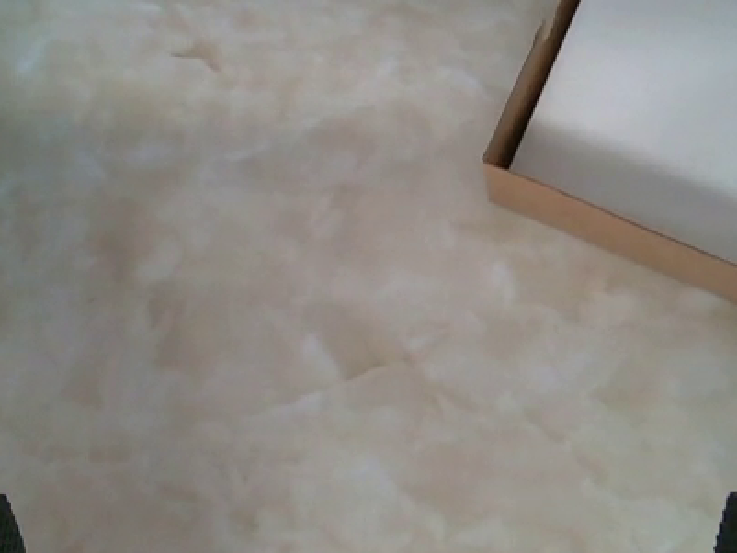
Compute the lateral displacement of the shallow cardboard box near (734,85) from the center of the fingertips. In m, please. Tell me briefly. Should be 0.145 m right.
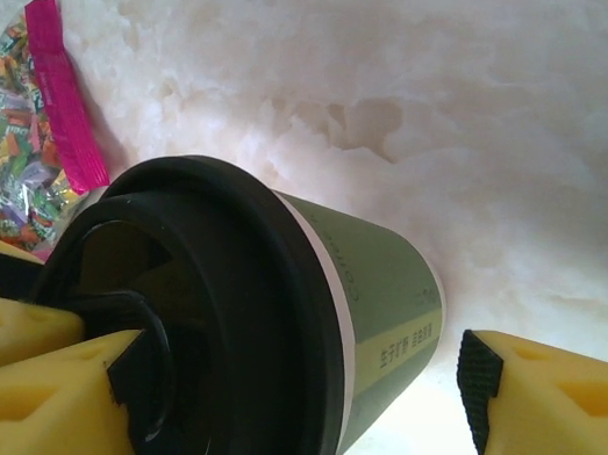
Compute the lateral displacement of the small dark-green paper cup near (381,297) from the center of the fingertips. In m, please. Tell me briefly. Should be 0.018 m right.
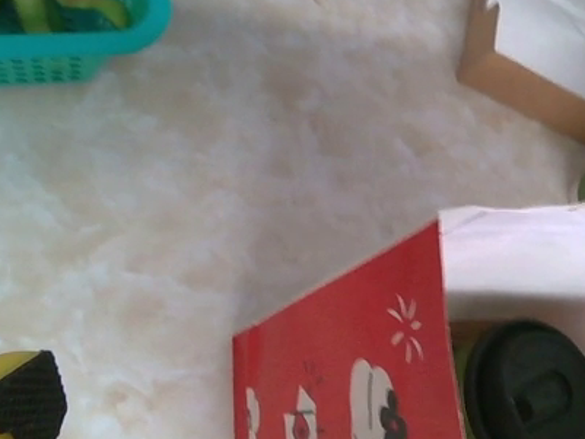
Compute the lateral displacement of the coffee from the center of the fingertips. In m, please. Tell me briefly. Should be 0.106 m right.
